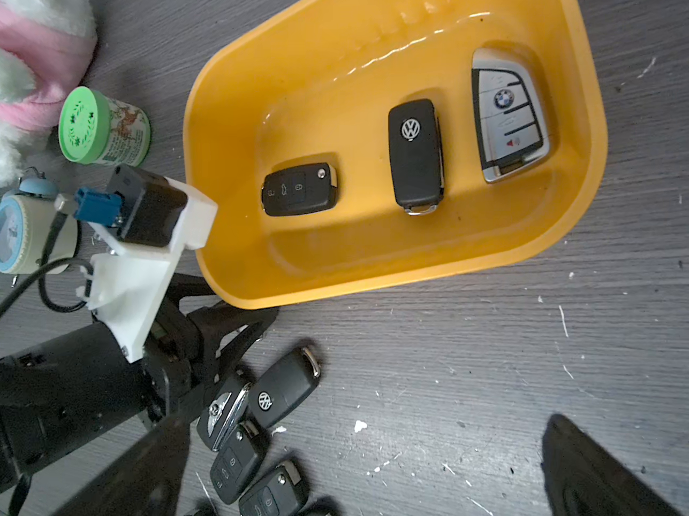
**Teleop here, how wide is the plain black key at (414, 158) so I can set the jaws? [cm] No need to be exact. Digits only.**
3

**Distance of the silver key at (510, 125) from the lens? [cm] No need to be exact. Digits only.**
21

